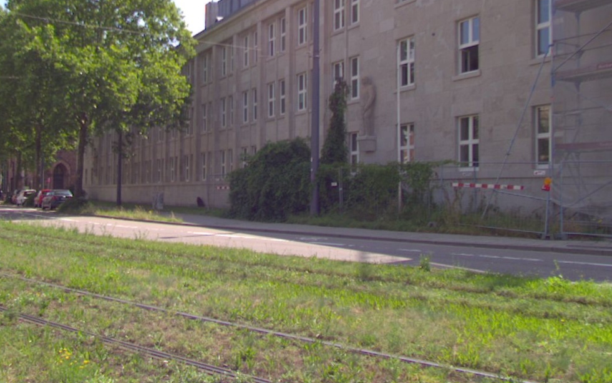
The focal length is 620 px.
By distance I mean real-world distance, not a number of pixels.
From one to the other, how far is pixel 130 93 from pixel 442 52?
15962 mm

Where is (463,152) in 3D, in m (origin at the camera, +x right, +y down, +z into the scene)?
(5.79, -1.47, 24.63)

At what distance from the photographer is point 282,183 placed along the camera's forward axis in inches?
956

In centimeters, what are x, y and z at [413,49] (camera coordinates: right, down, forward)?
(422, -559, 2597)

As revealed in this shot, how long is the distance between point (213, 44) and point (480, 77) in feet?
77.8

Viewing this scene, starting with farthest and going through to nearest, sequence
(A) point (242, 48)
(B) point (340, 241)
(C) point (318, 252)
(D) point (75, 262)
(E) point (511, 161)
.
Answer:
1. (A) point (242, 48)
2. (E) point (511, 161)
3. (B) point (340, 241)
4. (C) point (318, 252)
5. (D) point (75, 262)

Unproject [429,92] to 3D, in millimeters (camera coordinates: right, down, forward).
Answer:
(4705, -3771, 25366)

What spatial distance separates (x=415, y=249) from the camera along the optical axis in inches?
624

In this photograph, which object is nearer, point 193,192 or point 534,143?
point 534,143

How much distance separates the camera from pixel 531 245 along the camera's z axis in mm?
15942

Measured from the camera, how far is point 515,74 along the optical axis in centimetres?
2208

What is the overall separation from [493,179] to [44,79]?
1032 inches

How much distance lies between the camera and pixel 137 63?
38.5 meters

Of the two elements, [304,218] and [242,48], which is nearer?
[304,218]

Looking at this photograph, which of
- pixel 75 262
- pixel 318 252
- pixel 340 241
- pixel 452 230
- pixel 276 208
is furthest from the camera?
pixel 276 208

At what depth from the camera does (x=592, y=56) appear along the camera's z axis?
19.9 metres

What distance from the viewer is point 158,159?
175 ft

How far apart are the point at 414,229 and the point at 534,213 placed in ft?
14.0

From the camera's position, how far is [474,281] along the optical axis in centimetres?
1013

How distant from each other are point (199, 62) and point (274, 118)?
1239 cm

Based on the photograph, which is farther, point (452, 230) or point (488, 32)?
point (488, 32)

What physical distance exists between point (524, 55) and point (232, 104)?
71.4 feet

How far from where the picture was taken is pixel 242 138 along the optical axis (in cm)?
3956
